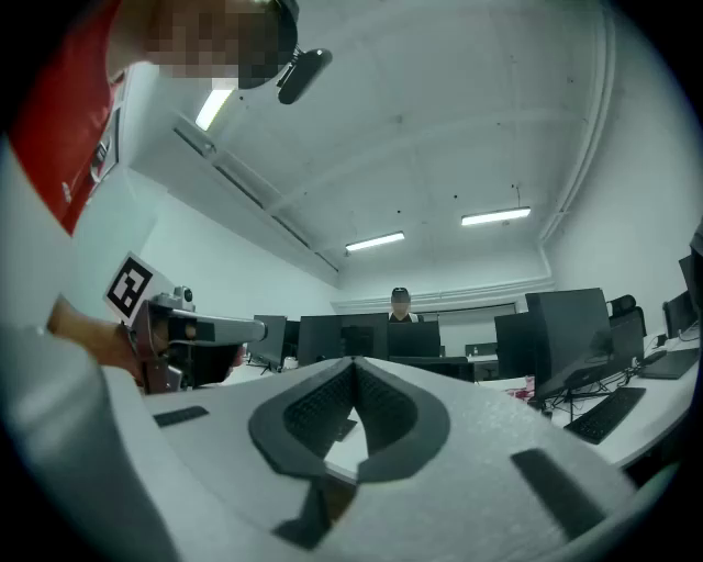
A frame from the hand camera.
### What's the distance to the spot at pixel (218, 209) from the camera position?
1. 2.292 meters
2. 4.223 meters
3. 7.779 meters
1.

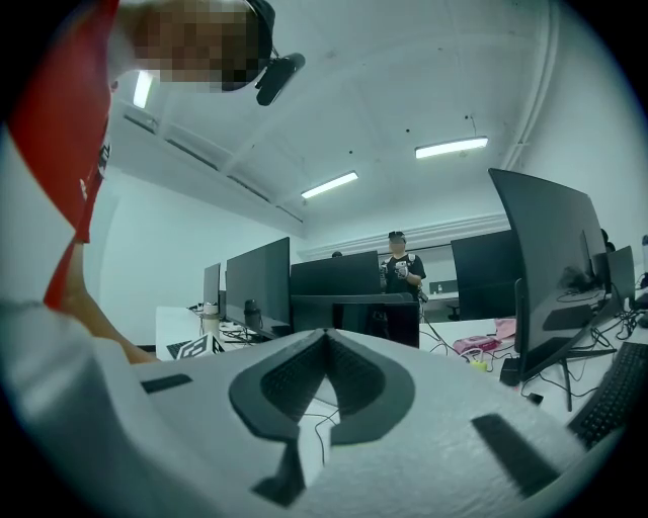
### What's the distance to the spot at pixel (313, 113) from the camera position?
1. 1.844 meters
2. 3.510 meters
1.

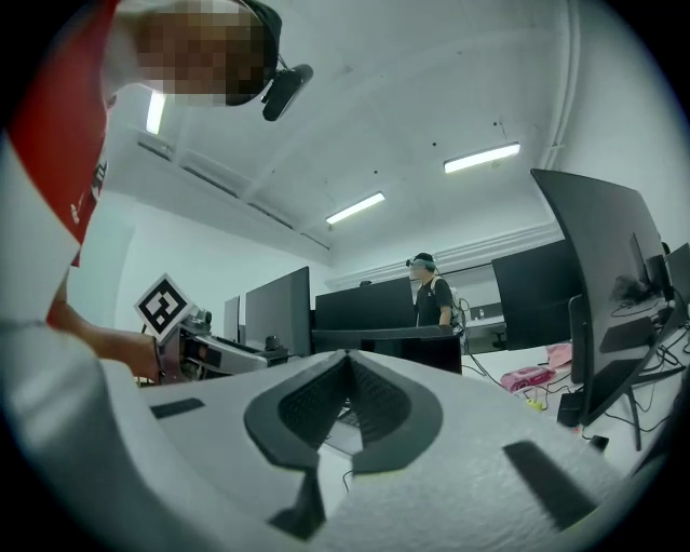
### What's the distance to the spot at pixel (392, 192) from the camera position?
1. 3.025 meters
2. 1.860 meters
1.

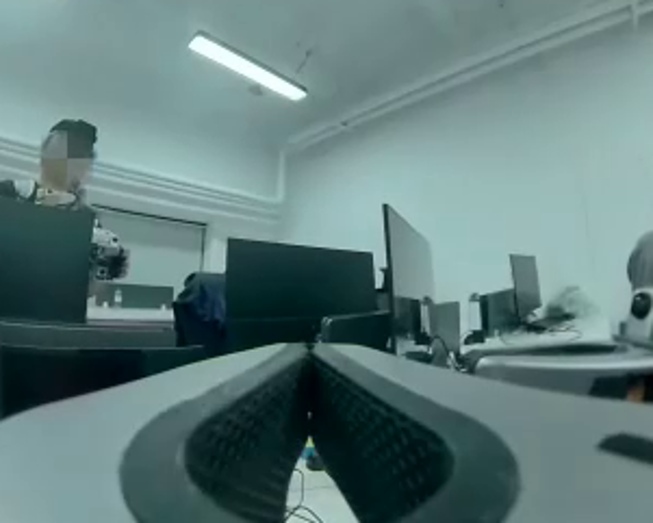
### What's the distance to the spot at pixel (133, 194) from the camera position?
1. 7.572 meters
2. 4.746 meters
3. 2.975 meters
3.

